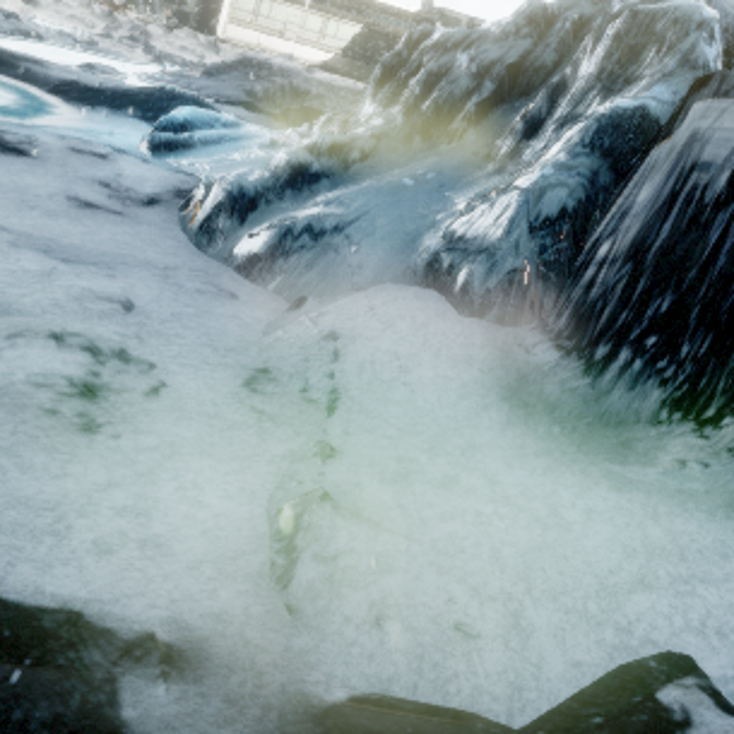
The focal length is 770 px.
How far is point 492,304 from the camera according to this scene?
6512 millimetres

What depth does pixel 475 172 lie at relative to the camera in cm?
810

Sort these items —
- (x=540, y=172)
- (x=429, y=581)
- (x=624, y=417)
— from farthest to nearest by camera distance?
(x=540, y=172), (x=624, y=417), (x=429, y=581)

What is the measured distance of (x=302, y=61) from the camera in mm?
38526

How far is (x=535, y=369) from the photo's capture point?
19.5 ft

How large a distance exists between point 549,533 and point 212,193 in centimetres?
594

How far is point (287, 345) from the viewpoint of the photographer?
634 centimetres

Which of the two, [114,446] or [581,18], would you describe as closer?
[114,446]

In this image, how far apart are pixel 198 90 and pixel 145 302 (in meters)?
18.4

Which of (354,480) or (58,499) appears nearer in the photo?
(58,499)

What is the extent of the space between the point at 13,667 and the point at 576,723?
1.96 metres

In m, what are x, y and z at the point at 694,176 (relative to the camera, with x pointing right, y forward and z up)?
(2.35, 5.29, 1.36)

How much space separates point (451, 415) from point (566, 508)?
4.55ft

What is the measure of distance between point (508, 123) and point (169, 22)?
3363 cm

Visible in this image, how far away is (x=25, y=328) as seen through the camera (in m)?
5.32

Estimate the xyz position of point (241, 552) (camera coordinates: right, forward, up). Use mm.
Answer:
(-600, 4010, -853)

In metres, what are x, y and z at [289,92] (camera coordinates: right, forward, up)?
(-2.45, 23.33, 8.73)

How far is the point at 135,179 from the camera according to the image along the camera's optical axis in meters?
9.86

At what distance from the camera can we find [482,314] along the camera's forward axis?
6551 millimetres

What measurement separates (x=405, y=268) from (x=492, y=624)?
13.8 feet

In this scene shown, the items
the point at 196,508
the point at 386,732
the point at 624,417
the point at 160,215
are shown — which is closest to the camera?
the point at 386,732

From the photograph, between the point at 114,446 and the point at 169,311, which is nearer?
the point at 114,446

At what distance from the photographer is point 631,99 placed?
6414mm
